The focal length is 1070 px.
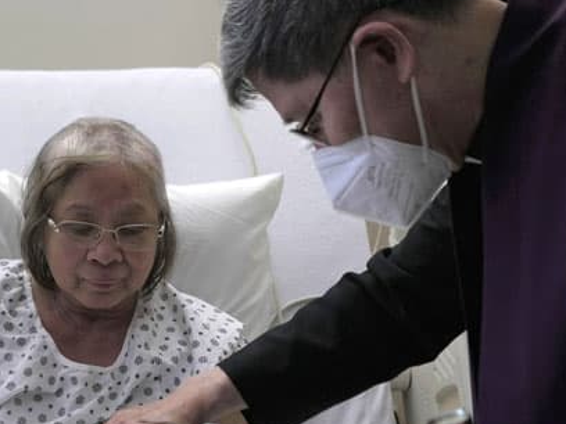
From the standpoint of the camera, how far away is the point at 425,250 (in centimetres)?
149

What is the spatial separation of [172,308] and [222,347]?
127 mm

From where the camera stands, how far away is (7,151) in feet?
7.70

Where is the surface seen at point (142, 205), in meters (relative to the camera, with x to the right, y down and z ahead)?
(-0.24, -0.01, 1.84)

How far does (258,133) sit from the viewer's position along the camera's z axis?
2.53 meters

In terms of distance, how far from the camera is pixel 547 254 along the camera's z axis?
3.39 feet

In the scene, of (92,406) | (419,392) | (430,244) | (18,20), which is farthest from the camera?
(18,20)

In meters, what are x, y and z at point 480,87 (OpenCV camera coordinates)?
(0.21, -0.13, 1.16)

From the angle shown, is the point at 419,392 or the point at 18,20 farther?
the point at 18,20

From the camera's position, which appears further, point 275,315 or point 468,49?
point 275,315

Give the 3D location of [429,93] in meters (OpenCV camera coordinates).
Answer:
(0.16, -0.13, 1.16)

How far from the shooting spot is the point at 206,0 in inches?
114

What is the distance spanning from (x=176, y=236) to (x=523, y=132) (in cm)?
109

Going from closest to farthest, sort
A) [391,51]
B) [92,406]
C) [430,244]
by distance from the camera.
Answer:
1. [391,51]
2. [430,244]
3. [92,406]

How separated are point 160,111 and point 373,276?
108 centimetres

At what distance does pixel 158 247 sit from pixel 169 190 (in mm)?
330

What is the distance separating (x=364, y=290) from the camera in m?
1.52

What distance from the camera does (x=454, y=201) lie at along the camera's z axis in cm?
129

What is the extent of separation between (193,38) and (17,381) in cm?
138

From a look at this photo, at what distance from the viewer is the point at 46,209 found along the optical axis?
187cm

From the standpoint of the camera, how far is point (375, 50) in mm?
1135

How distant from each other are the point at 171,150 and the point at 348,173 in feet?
3.97

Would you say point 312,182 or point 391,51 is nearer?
point 391,51
